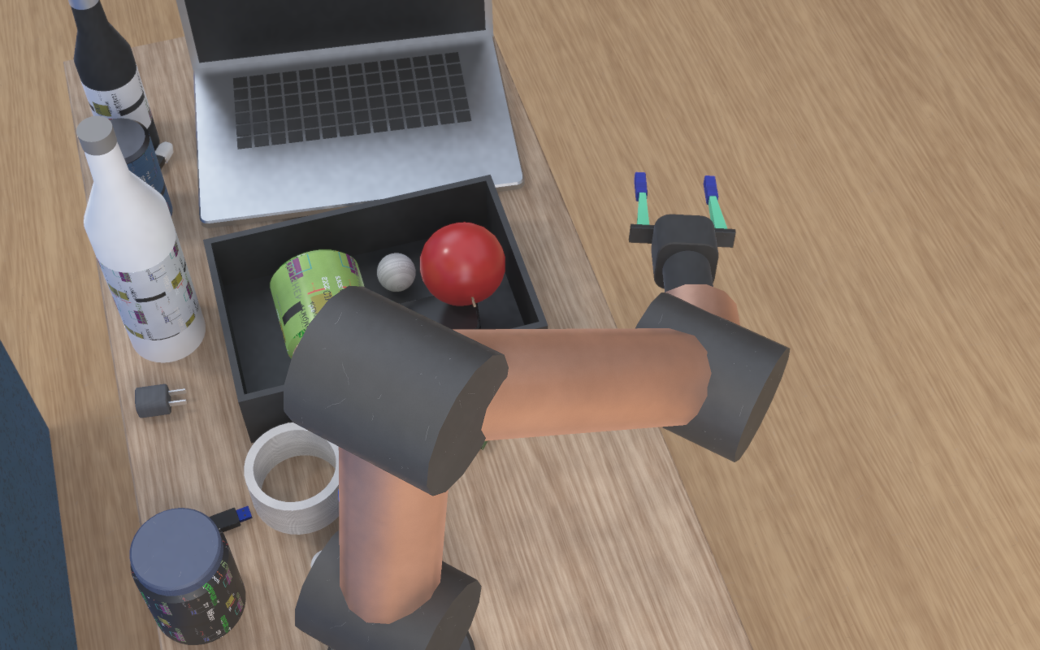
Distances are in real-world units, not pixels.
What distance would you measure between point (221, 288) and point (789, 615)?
107.5 centimetres

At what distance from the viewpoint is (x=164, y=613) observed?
1.170 meters

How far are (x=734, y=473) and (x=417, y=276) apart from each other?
0.901 metres

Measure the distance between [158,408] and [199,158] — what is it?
0.329m

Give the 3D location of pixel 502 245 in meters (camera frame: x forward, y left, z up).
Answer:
(1.436, 0.018, 0.082)

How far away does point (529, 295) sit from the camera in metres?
1.354

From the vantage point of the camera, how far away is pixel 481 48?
1639 mm

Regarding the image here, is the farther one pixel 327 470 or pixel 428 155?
pixel 428 155

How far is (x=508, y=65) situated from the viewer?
2704mm

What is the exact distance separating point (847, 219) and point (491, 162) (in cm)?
112.8

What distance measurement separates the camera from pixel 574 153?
257.2cm

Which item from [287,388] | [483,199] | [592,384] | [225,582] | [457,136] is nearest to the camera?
[287,388]

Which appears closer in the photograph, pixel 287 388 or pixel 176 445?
pixel 287 388

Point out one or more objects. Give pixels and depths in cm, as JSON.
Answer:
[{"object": "laptop", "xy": [342, 103], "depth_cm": 158.7}]

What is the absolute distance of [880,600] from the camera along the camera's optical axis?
2.065m

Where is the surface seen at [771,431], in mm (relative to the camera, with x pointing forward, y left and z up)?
(2232, -404, -170)

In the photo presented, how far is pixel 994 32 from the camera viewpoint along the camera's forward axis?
108.49 inches

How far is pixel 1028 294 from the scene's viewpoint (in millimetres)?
2387
